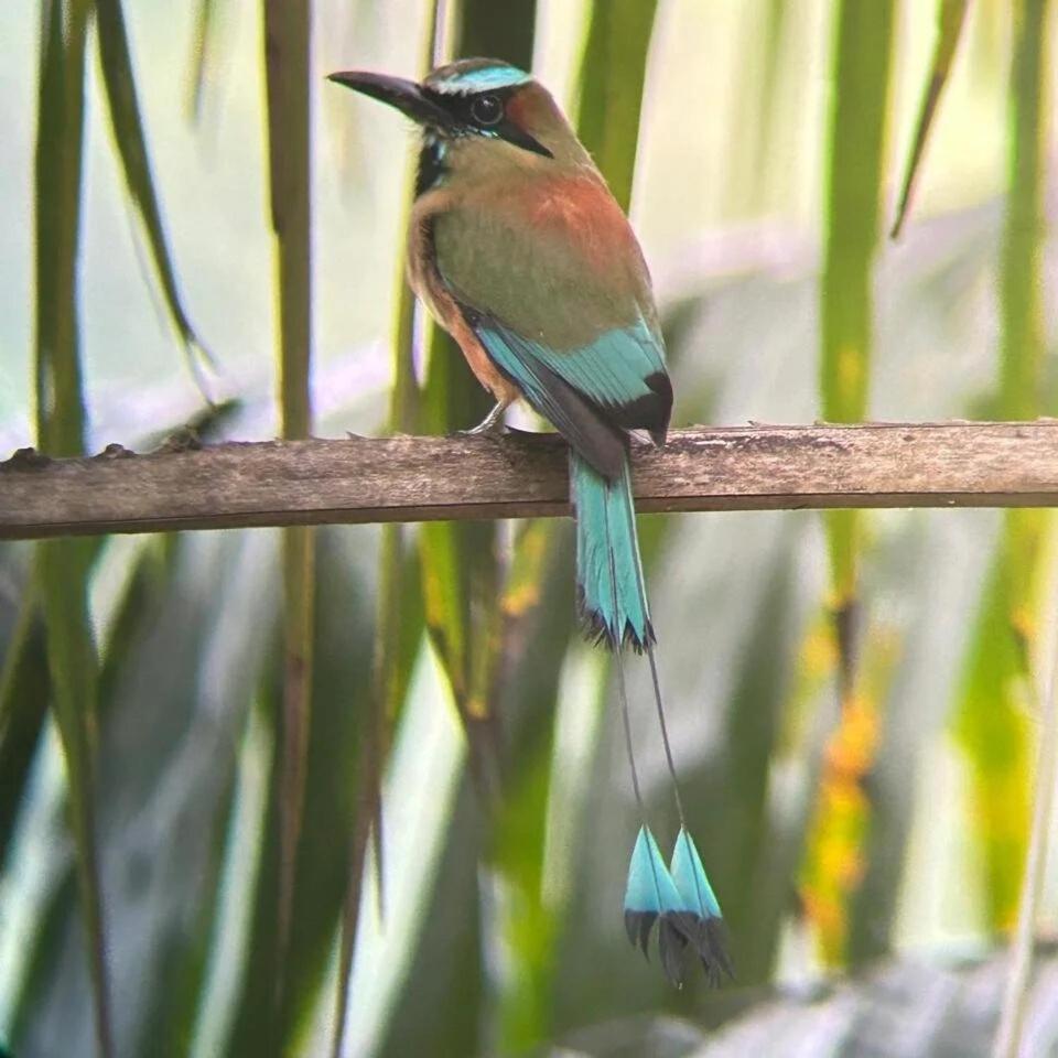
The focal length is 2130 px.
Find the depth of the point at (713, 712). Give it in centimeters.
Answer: That's 80.1 centimeters.
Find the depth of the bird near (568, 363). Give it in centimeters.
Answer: That's 67.5 centimeters.
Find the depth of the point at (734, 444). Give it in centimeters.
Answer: That's 61.2 centimeters.
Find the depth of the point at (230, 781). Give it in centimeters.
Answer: That's 79.7 centimeters.
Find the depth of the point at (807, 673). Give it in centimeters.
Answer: That's 81.3 centimeters.
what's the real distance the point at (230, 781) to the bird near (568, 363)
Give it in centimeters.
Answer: About 22.8 centimeters, straight-line.
